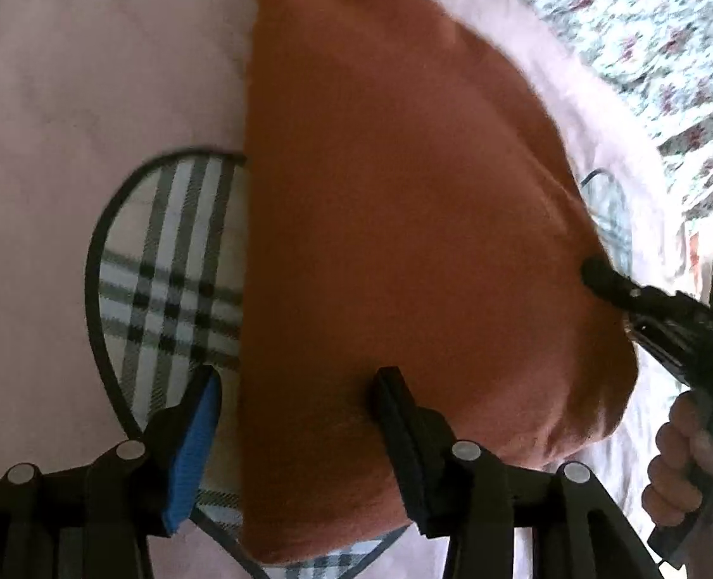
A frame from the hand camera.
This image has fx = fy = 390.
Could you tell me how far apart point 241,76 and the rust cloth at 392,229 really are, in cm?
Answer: Around 10.7 centimetres.
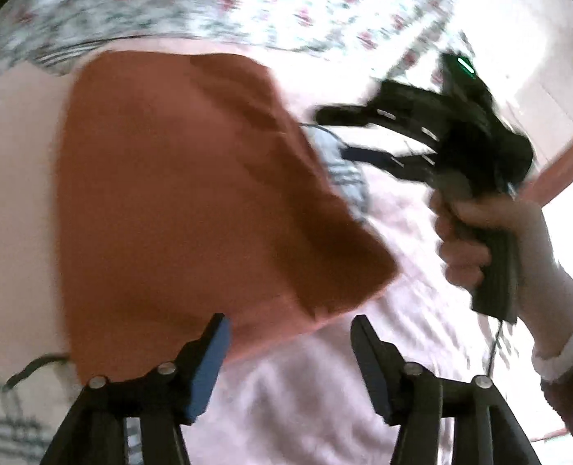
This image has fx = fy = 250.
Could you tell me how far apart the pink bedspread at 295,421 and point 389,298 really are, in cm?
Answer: Around 13.5 centimetres.
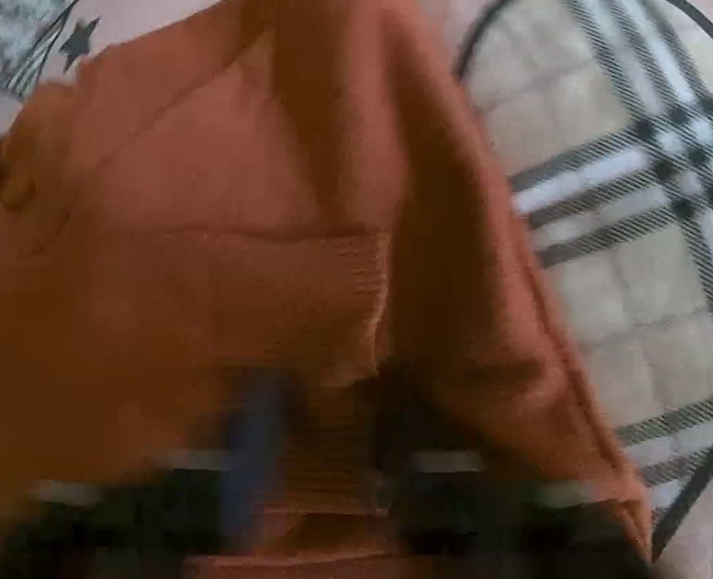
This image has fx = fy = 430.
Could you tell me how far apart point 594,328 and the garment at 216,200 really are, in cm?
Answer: Around 12.9 centimetres.
